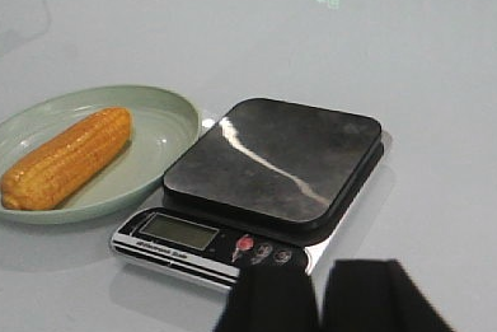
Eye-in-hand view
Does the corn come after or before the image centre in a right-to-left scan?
After
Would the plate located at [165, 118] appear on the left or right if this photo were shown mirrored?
Right
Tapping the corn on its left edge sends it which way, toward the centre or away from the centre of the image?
Toward the centre
